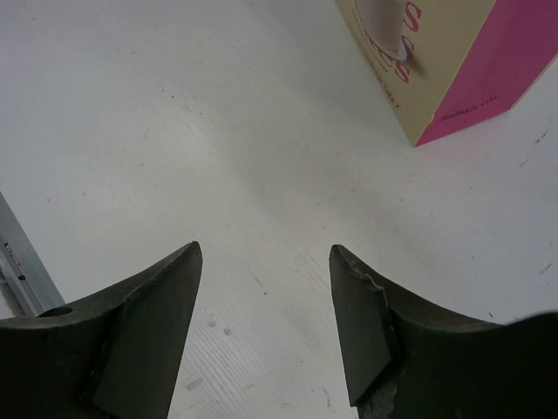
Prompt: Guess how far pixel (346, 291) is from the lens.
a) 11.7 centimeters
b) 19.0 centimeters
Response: a

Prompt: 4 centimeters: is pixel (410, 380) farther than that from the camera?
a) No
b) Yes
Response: b

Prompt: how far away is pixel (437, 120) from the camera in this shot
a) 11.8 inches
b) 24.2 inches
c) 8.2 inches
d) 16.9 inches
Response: a

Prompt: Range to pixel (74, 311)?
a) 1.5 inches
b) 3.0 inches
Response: b

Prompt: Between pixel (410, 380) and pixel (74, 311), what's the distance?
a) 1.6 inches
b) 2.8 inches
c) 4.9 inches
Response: b

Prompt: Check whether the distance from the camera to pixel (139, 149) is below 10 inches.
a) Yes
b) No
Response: b

